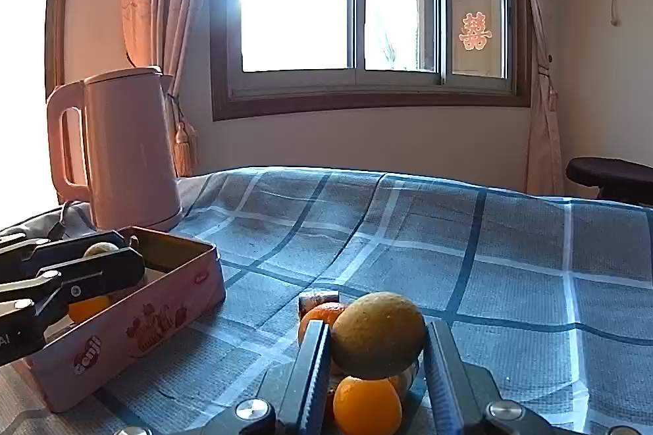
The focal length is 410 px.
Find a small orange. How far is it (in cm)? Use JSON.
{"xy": [367, 408], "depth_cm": 18.9}
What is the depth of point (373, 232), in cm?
45.8
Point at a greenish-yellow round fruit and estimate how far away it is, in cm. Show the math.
Location: (378, 337)
Endpoints: (330, 335), (425, 335)
Span in pixels = 425 - 330 = 95 px
True span ≈ 2.7 cm
Depth = focal length · true span / span in pixels = 410 · 2.7 / 95 = 11.7 cm
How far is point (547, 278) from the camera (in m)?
0.372
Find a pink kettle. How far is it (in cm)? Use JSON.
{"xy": [130, 170], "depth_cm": 46.5}
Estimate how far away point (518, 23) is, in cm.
206.9
